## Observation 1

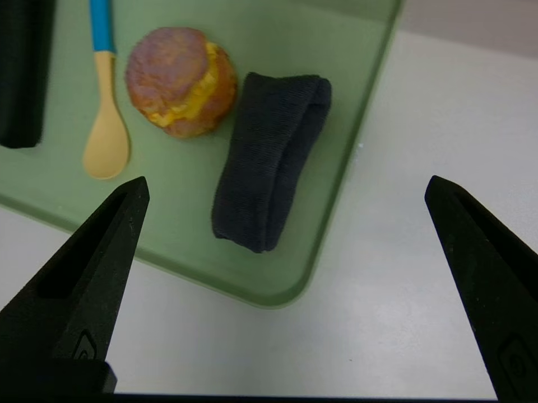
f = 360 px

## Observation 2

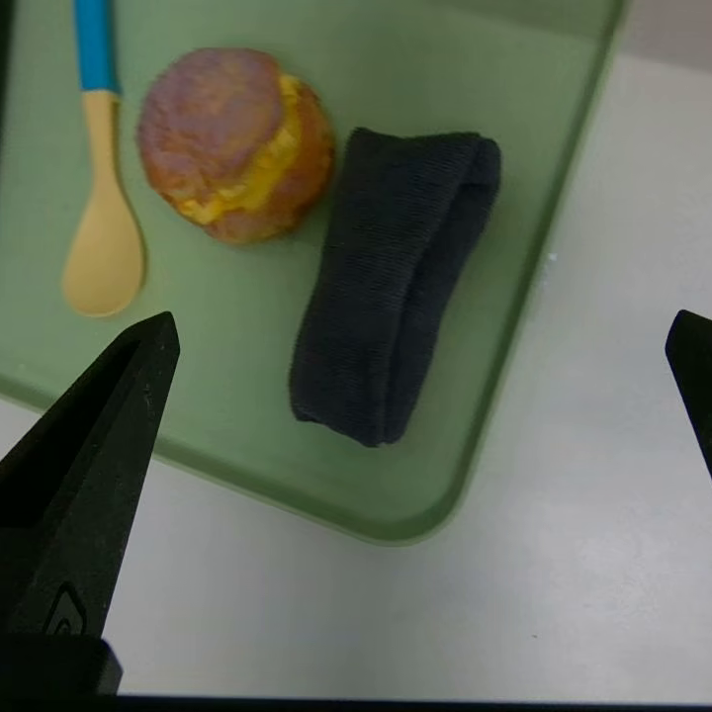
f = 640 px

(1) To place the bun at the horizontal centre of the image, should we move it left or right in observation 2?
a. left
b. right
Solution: b
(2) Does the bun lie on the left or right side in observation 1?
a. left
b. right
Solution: a
